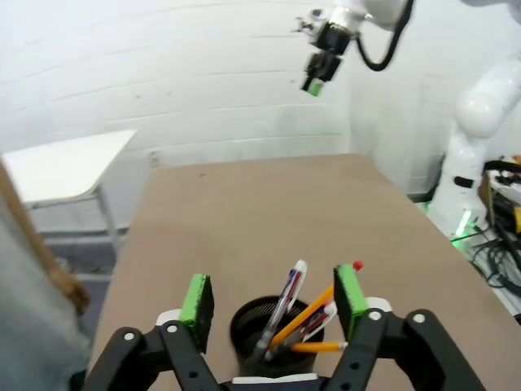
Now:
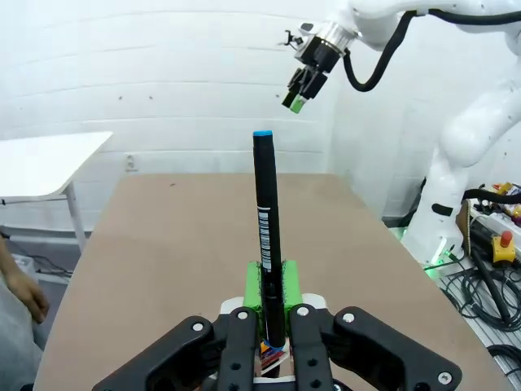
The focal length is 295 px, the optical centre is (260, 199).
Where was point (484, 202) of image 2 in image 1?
[504, 173]
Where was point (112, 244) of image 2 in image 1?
[150, 236]
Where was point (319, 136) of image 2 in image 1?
[339, 117]
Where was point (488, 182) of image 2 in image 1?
[506, 153]
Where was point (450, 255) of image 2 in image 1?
[474, 227]
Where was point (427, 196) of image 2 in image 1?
[448, 170]
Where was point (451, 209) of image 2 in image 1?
[472, 181]
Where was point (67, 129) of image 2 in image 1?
[89, 132]
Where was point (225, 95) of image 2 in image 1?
[242, 85]
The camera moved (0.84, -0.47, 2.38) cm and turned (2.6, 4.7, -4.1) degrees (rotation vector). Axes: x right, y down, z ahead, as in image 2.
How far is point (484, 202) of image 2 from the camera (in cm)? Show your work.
Same point in image 1: (504, 173)
Lens distortion: too large to triangulate
Depth ≈ 86.8 cm
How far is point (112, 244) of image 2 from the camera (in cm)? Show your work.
Same point in image 1: (150, 236)
Lens distortion: too large to triangulate
Depth ≈ 45.6 cm
